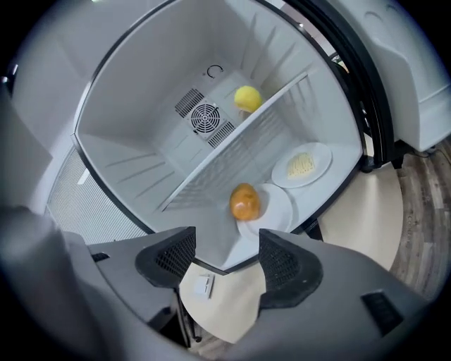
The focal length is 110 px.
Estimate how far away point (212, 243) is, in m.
0.202
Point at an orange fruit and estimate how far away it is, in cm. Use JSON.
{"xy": [244, 202], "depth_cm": 20.4}
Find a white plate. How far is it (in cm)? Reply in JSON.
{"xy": [275, 208], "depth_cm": 19.5}
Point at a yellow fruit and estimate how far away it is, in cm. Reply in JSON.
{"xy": [246, 98], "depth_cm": 13.1}
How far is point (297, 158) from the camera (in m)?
0.231
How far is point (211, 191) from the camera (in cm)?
34.1
